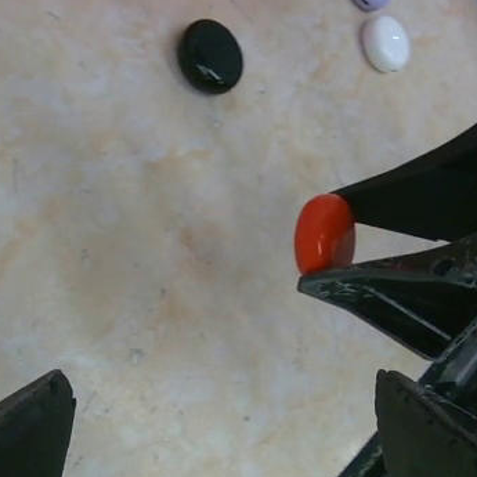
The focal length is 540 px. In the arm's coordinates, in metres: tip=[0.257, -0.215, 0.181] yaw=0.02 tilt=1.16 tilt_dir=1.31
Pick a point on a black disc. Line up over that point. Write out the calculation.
Black disc: at (209, 53)
Where the gripper would land: (59, 407)
Error right in the picture: about 0.077 m
Error up in the picture: about 0.231 m
Picture right, in the arm's axes = (cos(yaw), sin(yaw)) = (cos(0.02), sin(0.02)) = (1.000, 0.020)
Picture up, in the arm's axes = (-sin(yaw), cos(yaw)) = (-0.020, 1.000)
Move = error right * picture right + error up * picture up = 0.077 * (1.000, 0.020) + 0.231 * (-0.020, 1.000) = (0.072, 0.233) m
Goal = tip + move = (0.257, -0.215) + (0.072, 0.233) = (0.329, 0.018) m
Length of the move = sqrt(0.072^2 + 0.233^2) = 0.244 m
Lined up before moving (within 0.02 m)? 0.244 >= 0.02, so no
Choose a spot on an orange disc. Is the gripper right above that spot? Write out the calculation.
Orange disc: at (326, 226)
Where the gripper would land: (59, 407)
Error right in the picture: about 0.102 m
Error up in the picture: about 0.089 m
Picture right, in the arm's axes = (cos(yaw), sin(yaw)) = (cos(0.02), sin(0.02)) = (1.000, 0.020)
Picture up, in the arm's axes = (-sin(yaw), cos(yaw)) = (-0.020, 1.000)
Move = error right * picture right + error up * picture up = 0.102 * (1.000, 0.020) + 0.089 * (-0.020, 1.000) = (0.100, 0.091) m
Goal = tip + move = (0.257, -0.215) + (0.100, 0.091) = (0.357, -0.124) m
Length of the move = sqrt(0.100^2 + 0.091^2) = 0.135 m
Lined up (within 0.02 m)? 0.135 >= 0.02, so no
